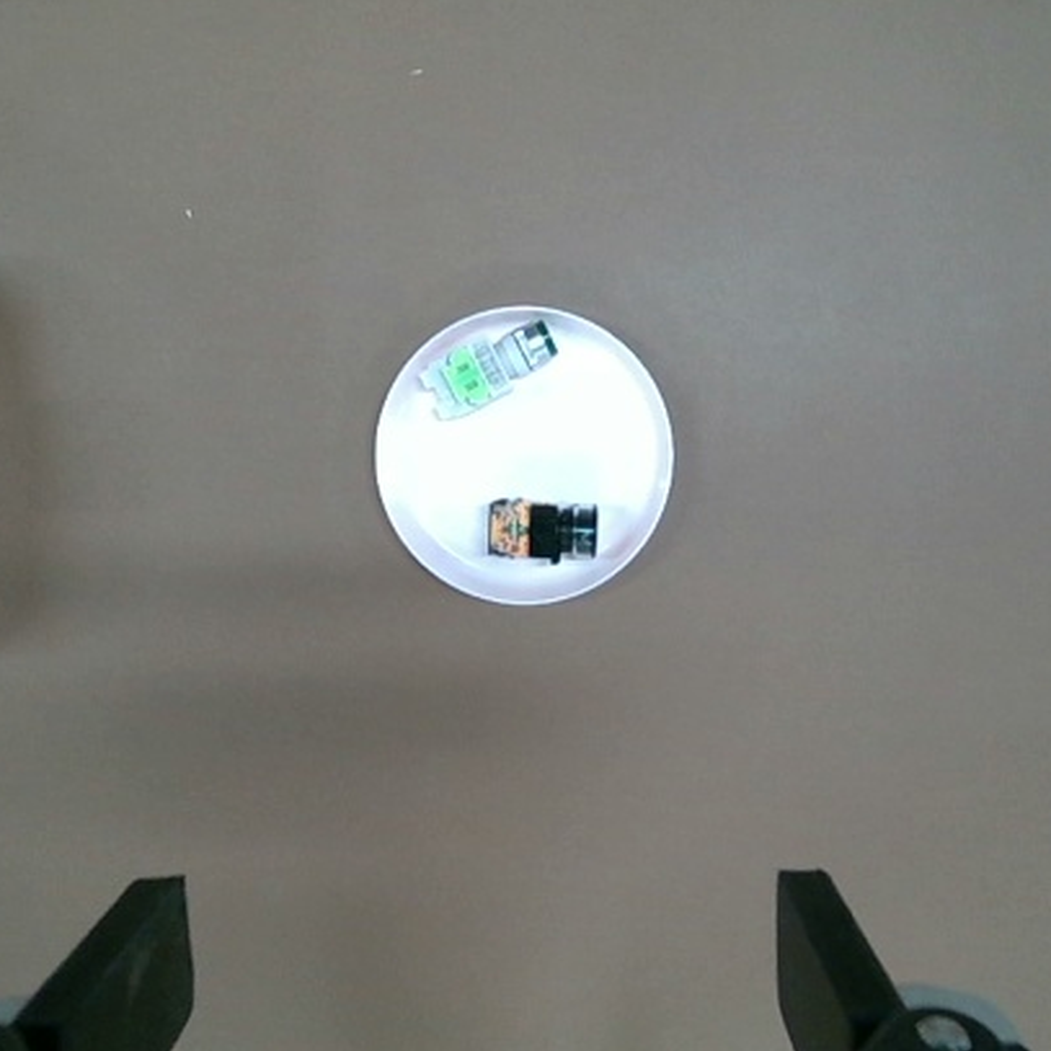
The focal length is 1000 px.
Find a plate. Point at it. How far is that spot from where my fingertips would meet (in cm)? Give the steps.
Where the fingertips would meet: at (482, 892), depth ≈ 16.4 cm
Plate: at (579, 435), depth ≈ 63.4 cm
Ahead = object depth − fingertip depth = 63.4 − 16.4 = 47.0 cm
Right of the fingertips ≈ 3.1 cm
Down from the fingertips ≈ -11.9 cm
Total distance = √(ahead² + right² + down²) = √(47.0² + 3.1² + (-11.9)²) = 48.6 cm
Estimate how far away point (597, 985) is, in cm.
67.6
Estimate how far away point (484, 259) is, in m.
0.624
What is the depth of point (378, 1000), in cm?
67.9
